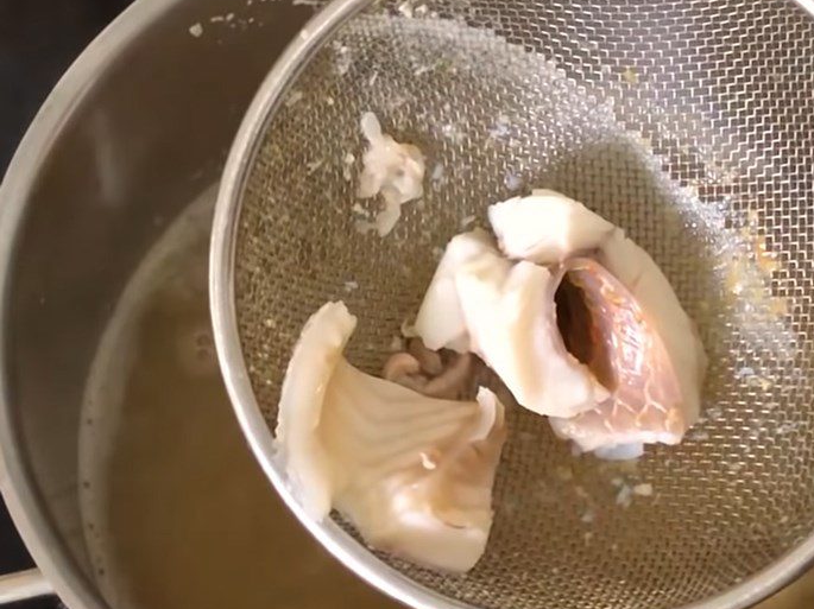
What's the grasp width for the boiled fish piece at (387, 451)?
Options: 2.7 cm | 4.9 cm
4.9 cm
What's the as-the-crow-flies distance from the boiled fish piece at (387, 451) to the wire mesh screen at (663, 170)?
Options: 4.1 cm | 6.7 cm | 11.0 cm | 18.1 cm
11.0 cm
